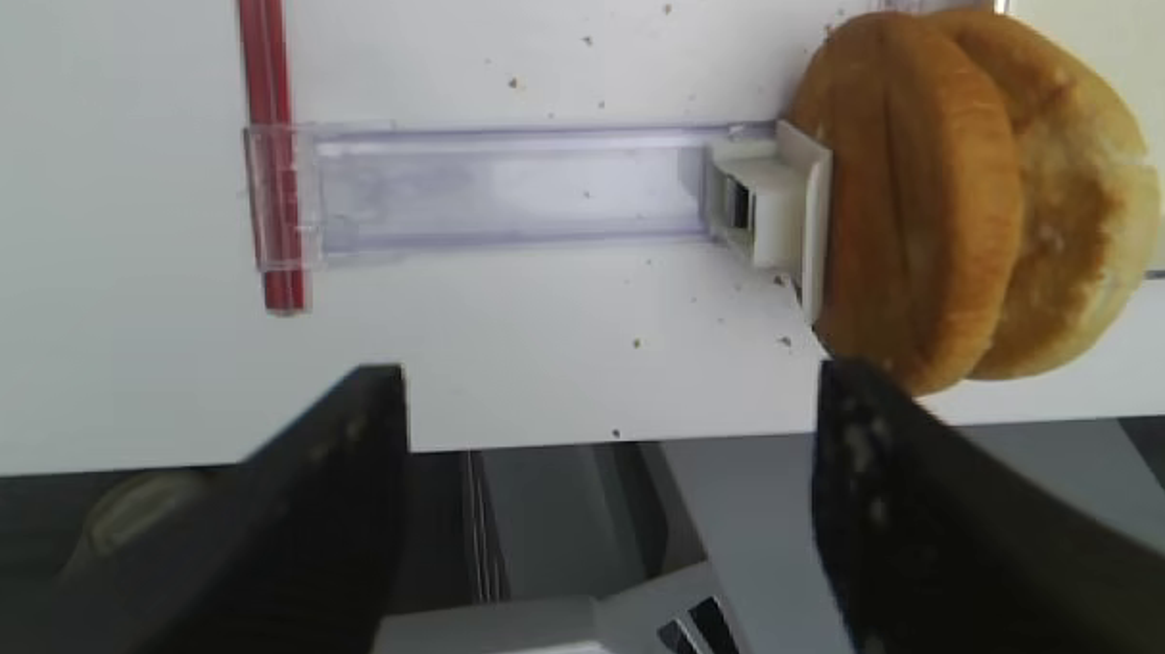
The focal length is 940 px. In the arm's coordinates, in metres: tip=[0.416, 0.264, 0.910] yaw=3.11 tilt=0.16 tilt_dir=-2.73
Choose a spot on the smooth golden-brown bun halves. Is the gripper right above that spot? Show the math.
Smooth golden-brown bun halves: pixel (970, 221)
Spot straight below the gripper: (526, 159)
Offset right in the image ≈ 0.077 m
Offset up in the image ≈ 0.007 m, after correcting for the viewing angle (in raw pixels, the point is below the landing spot)
Image right, in the arm's axes = (cos(yaw), sin(yaw)) = (cos(3.11), sin(3.11)) = (-1.000, 0.032)
Image up, in the arm's axes = (-sin(yaw), cos(yaw)) = (-0.032, -1.000)
Move = offset right × image right + offset up × image up = 0.077 × (-1.000, 0.032) + 0.007 × (-0.032, -1.000) = (-0.077, -0.005) m
New position = tip + move = (0.416, 0.264) + (-0.077, -0.005) = (0.339, 0.259) m
Length of the move = √((-0.077)² + (-0.005)²) = 0.077 m
Lined up (within 0.02 m)? 0.077 ≥ 0.02, so no
